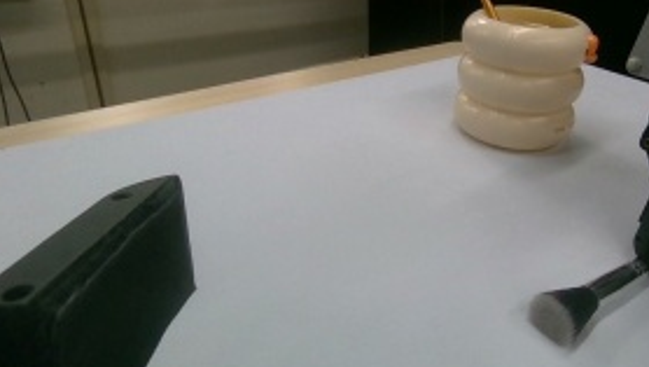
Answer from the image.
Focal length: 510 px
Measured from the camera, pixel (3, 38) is 128.6 cm away.
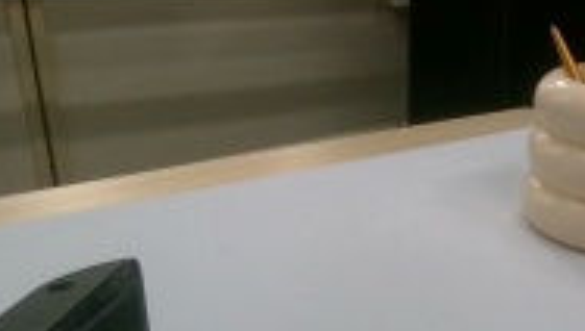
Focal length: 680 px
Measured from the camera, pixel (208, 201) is 46.3 cm away.
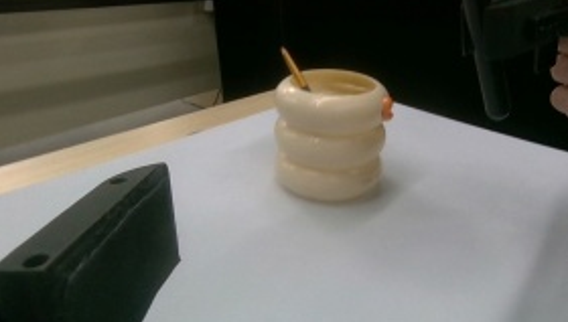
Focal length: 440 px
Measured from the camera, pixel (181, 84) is 185.7 cm away.
